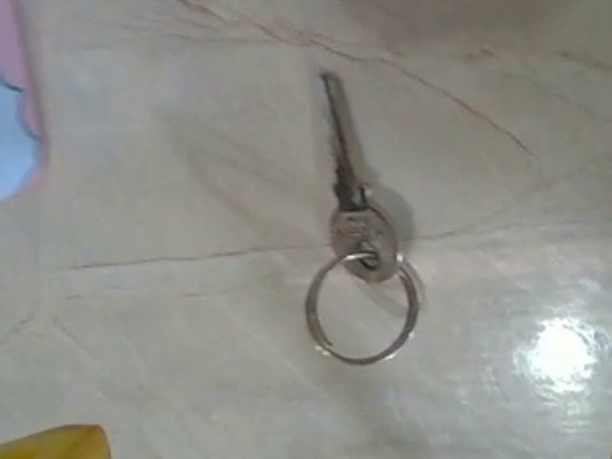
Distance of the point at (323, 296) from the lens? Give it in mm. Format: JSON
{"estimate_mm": 161}
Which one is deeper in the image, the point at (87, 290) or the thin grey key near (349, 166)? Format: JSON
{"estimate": "point at (87, 290)"}
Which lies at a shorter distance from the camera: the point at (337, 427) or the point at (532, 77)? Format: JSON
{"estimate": "point at (532, 77)"}
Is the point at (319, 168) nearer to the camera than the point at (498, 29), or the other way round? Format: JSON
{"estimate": "point at (498, 29)"}
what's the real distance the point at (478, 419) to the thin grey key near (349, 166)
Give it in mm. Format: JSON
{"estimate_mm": 56}
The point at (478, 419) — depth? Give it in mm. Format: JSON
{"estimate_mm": 156}
